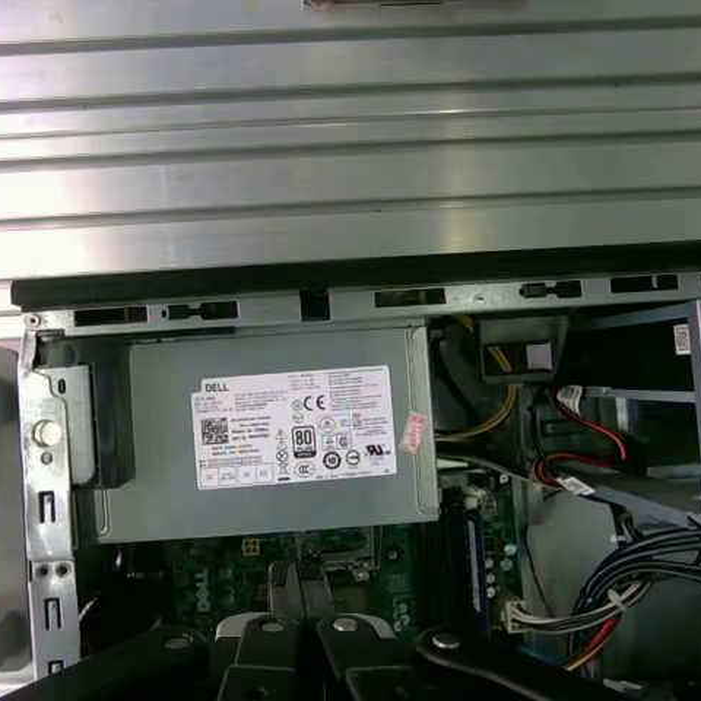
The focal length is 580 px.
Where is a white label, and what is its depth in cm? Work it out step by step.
Location: (314, 424)
Opposite edges: (194, 435), (391, 419)
Size in pixels = sqrt((391 - 194)**2 + (435 - 419)**2) = 198 px
Actual size ~ 7.6 cm
Depth = focal length * actual size / size in pixels = 580 * 7.6 / 198 = 22.3 cm
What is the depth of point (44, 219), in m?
0.38
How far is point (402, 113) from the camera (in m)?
0.39
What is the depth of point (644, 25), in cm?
39.6
